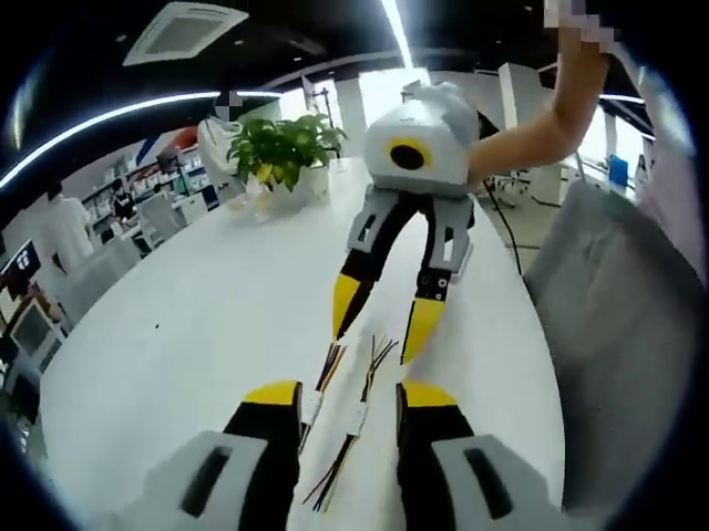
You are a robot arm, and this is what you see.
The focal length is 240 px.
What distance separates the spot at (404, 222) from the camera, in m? About 0.192m
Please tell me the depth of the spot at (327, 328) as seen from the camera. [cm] About 27.3cm
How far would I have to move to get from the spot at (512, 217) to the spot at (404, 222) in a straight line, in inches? About 106.5in
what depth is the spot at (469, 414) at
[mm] About 155mm
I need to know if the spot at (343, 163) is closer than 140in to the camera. Yes
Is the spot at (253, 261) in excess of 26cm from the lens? Yes
